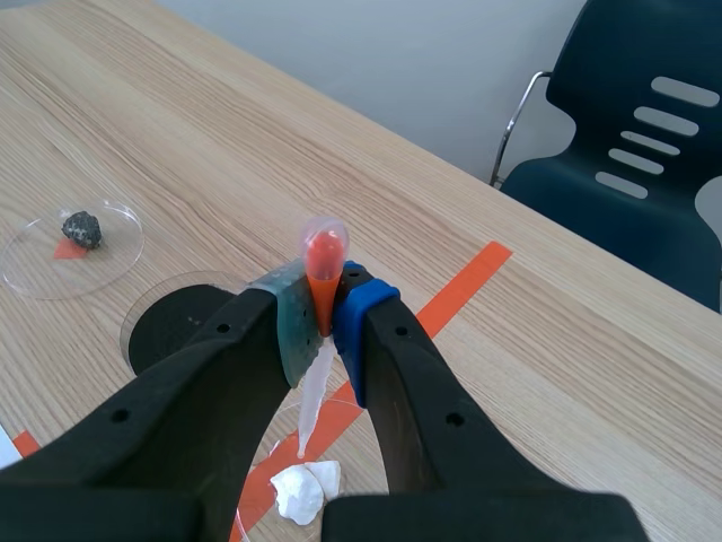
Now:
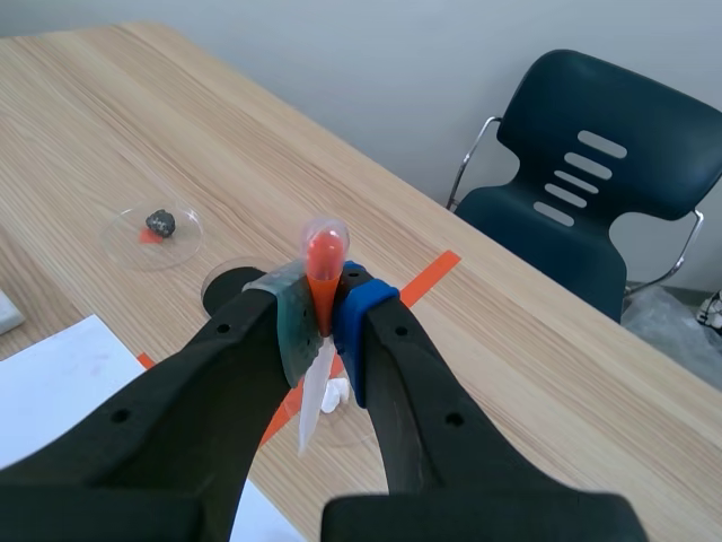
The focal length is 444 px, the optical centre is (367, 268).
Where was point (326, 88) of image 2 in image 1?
[339, 58]
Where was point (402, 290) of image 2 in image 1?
[427, 306]
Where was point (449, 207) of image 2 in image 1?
[493, 185]
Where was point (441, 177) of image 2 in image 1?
[480, 152]
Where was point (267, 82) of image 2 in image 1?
[272, 58]
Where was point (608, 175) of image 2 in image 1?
[693, 131]
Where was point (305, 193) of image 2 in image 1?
[291, 176]
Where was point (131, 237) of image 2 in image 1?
[43, 252]
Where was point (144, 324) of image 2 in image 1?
[37, 383]
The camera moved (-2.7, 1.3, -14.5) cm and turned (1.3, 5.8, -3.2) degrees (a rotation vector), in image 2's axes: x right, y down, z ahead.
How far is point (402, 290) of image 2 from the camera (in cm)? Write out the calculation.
Match in image 1: (427, 306)
Lens distortion: small
Corrected for the turn = (427, 306) rotated by (-1.3, -5.8, 3.2) degrees = (379, 318)
Shift in y = 318 - 290 = 28 px
Pixels from centre = 318 - 268 = 50 px
Depth = (focal length * move down - pixels from centre * move ahead) / shift = (444 * 1.3 - 50 * (-14.5)) / 28 = (577.2 - (-725)) / 28 = 1302.2 / 28 = 46.5 cm
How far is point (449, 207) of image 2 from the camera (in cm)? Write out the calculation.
Match in image 1: (493, 185)
Lens distortion: small
Corrected for the turn = (493, 185) rotated by (-1.3, -5.8, 3.2) degrees = (449, 203)
Shift in y = 203 - 207 = -4 px, too small to triangulate
Depth ~ 116.1 cm
